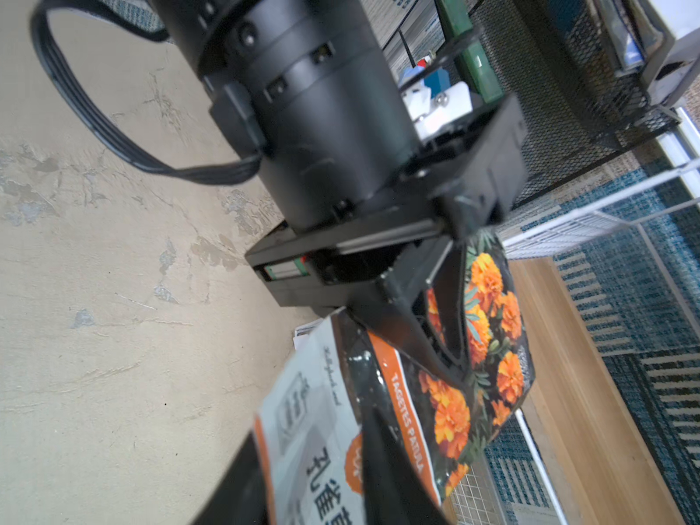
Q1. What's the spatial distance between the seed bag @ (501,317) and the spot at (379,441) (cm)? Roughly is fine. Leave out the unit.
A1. 11

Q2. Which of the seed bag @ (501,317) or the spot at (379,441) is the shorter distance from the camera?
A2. spot at (379,441)

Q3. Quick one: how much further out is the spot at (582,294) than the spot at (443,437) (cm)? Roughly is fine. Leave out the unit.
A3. 36

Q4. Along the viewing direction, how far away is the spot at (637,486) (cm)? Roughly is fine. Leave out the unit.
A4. 26

